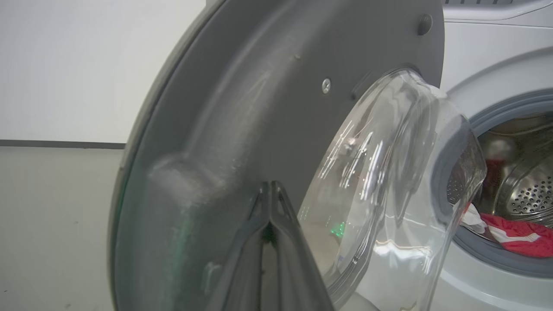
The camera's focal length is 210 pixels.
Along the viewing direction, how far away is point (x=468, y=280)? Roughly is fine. About 43 cm
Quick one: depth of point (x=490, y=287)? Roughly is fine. About 40 cm
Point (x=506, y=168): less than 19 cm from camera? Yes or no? No
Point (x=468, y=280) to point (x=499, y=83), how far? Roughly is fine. About 40 cm
